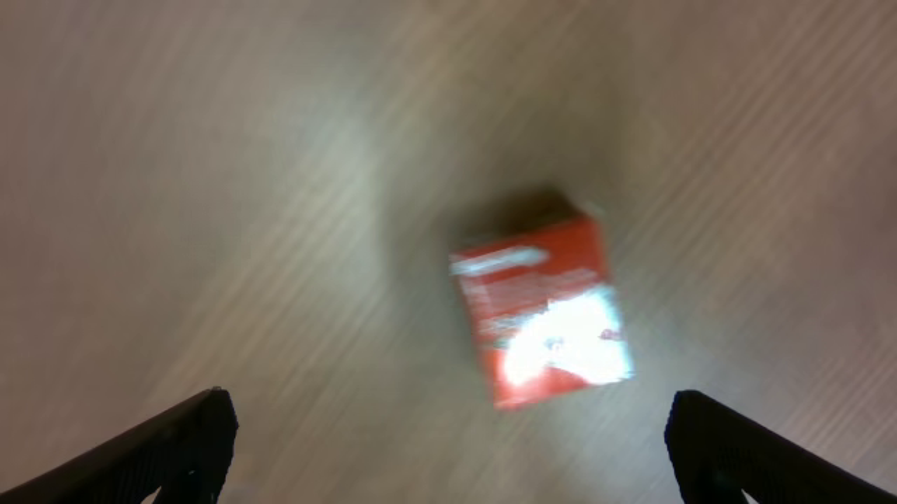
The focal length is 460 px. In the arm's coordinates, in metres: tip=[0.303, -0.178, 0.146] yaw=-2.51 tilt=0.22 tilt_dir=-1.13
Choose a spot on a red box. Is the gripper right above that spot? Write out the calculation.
Red box: at (534, 279)
Where the gripper would land: (434, 253)
Error right in the picture ≈ 0.048 m
Error up in the picture ≈ -0.005 m
Picture right, in the arm's axes = (cos(yaw), sin(yaw)) = (cos(-2.51), sin(-2.51)) = (-0.807, -0.590)
Picture up, in the arm's axes = (-sin(yaw), cos(yaw)) = (0.590, -0.807)
Move = error right · picture right + error up · picture up = 0.048 · (-0.807, -0.590) + (-0.005) · (0.590, -0.807) = (-0.042, -0.024) m
Goal = tip + move = (0.303, -0.178) + (-0.042, -0.024) = (0.261, -0.202) m
Distance to move = √((-0.042)² + (-0.024)²) = 0.048 m
Lined up (within 0.02 m)? 0.048 ≥ 0.02, so no
